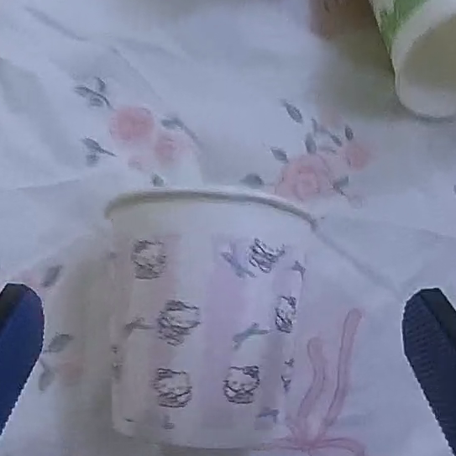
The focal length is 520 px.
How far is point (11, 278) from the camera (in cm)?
17.7
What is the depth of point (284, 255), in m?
0.142
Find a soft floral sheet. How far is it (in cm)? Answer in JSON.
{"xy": [76, 53], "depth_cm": 22.1}
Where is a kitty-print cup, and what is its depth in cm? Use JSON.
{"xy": [207, 265], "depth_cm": 13.3}
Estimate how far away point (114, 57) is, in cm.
22.4
